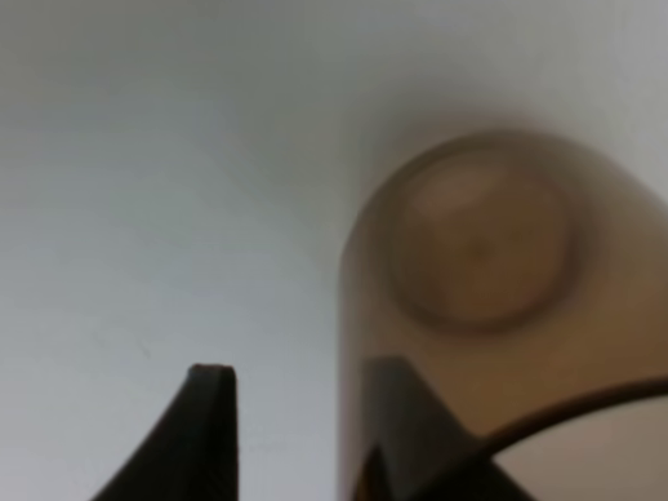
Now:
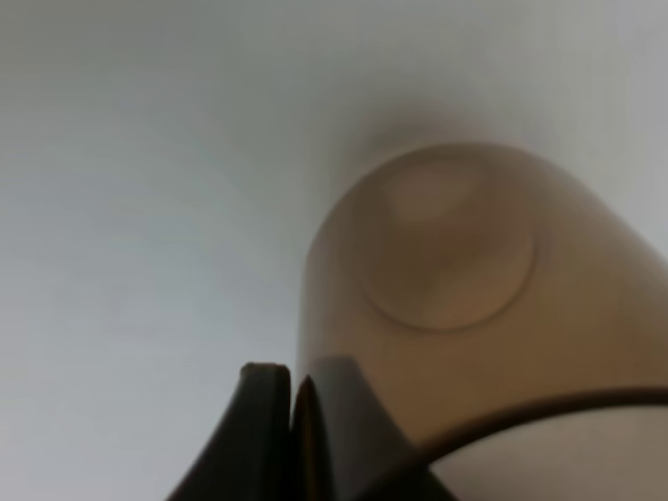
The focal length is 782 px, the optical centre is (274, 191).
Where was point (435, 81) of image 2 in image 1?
[485, 122]
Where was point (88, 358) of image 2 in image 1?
[124, 408]
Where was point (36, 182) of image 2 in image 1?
[73, 227]
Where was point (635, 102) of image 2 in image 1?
out of view
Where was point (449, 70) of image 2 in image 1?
[500, 110]
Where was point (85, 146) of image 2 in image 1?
[123, 190]
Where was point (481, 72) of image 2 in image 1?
[534, 112]
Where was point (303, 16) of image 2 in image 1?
[347, 55]
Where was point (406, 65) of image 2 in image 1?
[455, 105]
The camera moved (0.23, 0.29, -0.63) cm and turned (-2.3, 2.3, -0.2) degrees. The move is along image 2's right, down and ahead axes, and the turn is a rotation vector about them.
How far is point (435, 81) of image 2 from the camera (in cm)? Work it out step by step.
In image 1: (485, 122)
Lens distortion: small
Without the rotation = (485, 122) rotated by (2.3, -2.3, 0.2) degrees = (453, 92)
Disparity in x = 453 - 435 = 18 px
Pixels from centre = 453 - 274 = 179 px
Depth = (focal length * move right - pixels from centre * move ahead) / disparity = (782 * 0.23 - 179 * (-0.63)) / 18 = (179.86 - (-112.77)) / 18 = 292.63 / 18 = 16.3 cm
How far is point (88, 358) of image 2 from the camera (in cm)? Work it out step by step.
In image 1: (124, 408)
Lens distortion: small
Without the rotation = (124, 408) rotated by (2.3, -2.3, 0.2) degrees = (92, 376)
Disparity in y = 376 - 358 = 18 px
Pixels from centre = 376 - 191 = 185 px
Depth = (focal length * move down - pixels from centre * move ahead) / disparity = (782 * 0.29 - 185 * (-0.63)) / 18 = (226.78 - (-116.55)) / 18 = 343.33 / 18 = 19.1 cm
